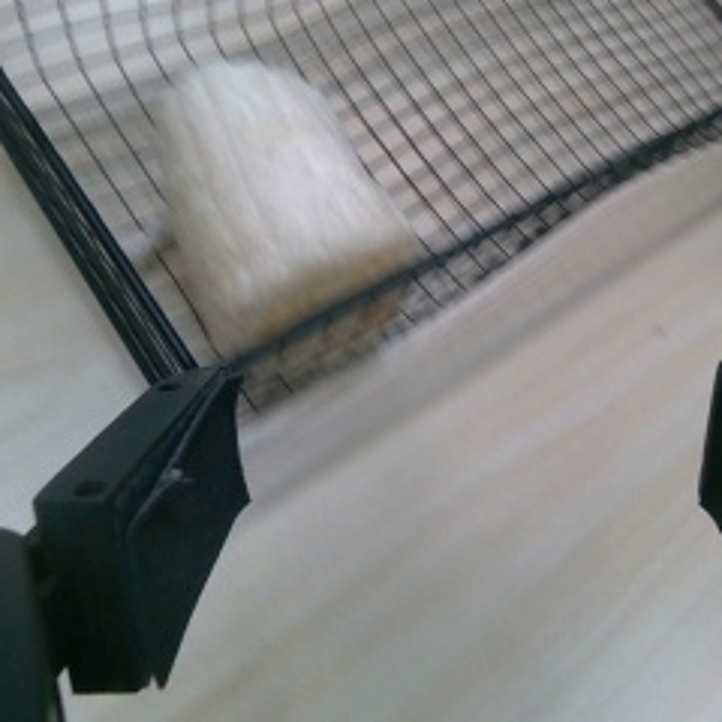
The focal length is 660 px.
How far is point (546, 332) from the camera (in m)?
0.259
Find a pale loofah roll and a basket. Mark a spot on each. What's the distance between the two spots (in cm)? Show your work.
Pale loofah roll: at (287, 224), depth ≈ 17.6 cm
Basket: at (512, 103), depth ≈ 29.6 cm
Offset across the image ≈ 11.3 cm
Depth offset = 29.6 - 17.6 = 12.0 cm
Distance = sqrt(offset across the image^2 + depth offset^2) = sqrt(11.3^2 + 12.0^2) = 16.5 cm
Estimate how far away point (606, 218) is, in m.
0.288
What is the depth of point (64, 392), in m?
0.199
